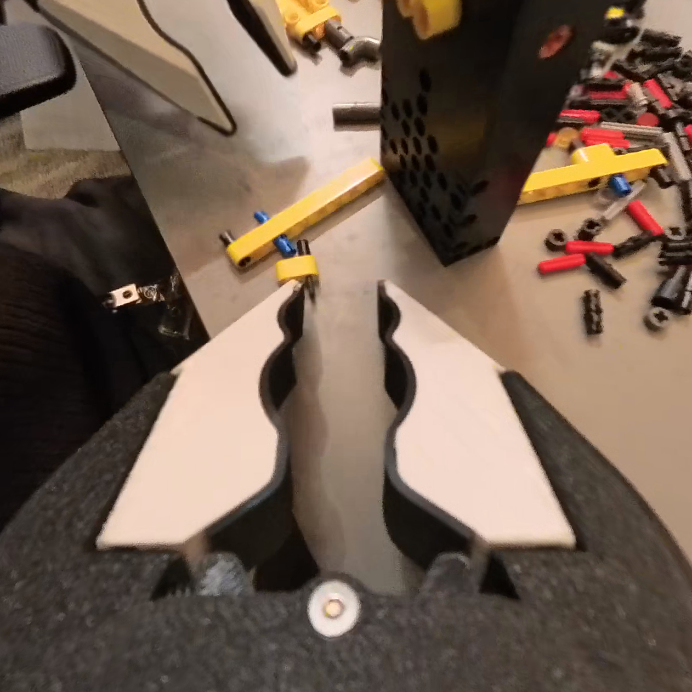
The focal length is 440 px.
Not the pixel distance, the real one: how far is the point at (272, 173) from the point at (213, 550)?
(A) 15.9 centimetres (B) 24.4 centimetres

A

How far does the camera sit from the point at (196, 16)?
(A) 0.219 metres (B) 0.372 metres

A

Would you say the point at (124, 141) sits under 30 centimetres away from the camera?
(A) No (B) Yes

B

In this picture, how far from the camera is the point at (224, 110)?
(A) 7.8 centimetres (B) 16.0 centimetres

B

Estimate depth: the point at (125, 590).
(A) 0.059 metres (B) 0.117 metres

A

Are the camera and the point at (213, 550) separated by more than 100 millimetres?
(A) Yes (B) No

B

